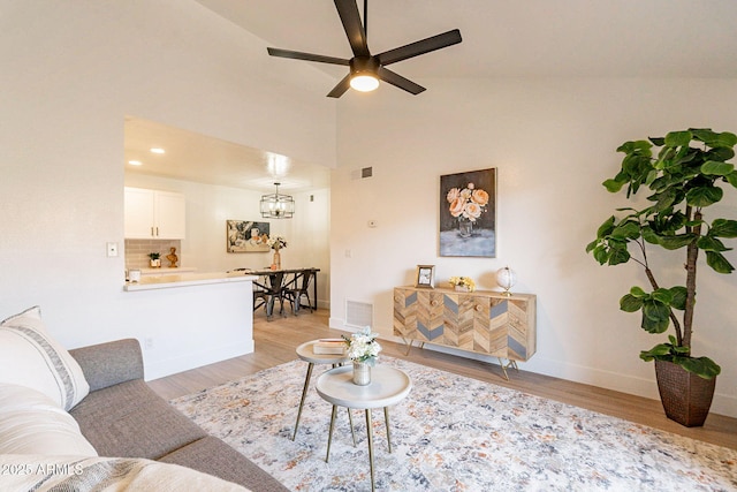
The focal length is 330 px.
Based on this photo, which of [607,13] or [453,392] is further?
[453,392]

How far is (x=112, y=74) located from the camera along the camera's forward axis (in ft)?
9.23

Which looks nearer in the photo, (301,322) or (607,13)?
(607,13)

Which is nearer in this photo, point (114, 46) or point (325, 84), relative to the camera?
point (114, 46)

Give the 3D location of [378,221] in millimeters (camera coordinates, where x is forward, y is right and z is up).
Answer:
(4629, 136, 336)

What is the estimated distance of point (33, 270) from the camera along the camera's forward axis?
250 cm

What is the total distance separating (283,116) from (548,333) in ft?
12.9

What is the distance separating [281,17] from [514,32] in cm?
215

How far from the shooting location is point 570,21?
2.33 m

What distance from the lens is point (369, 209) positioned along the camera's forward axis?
15.5 ft

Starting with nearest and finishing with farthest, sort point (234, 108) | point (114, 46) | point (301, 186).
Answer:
point (114, 46)
point (234, 108)
point (301, 186)

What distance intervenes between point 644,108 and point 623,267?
138 cm

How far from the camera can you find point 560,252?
328 cm

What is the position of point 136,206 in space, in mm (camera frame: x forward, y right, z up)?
(5418, -3774, 637)

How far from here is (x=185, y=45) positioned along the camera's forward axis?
3.27 m

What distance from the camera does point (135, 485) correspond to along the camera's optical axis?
0.58 m

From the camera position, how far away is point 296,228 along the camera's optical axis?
25.0 ft

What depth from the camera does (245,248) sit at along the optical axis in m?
7.27

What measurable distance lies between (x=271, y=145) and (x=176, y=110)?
3.60 feet

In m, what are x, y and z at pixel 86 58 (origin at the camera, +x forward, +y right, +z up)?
(2.68, -2.27, 1.51)

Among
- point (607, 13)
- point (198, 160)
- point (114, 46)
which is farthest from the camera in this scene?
point (198, 160)

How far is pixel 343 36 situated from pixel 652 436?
4.18 metres

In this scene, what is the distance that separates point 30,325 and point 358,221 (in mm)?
3639
